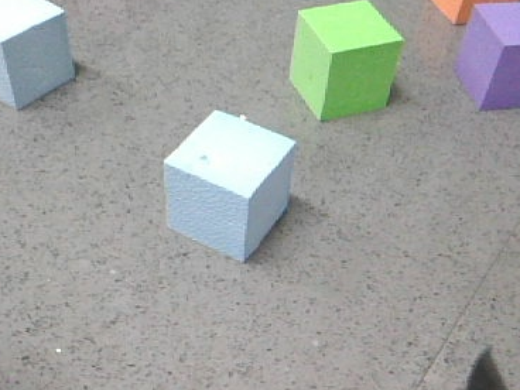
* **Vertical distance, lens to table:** 339 mm
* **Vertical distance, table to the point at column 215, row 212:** 35 mm
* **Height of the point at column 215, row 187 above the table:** 55 mm
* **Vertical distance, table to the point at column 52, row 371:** 0 mm
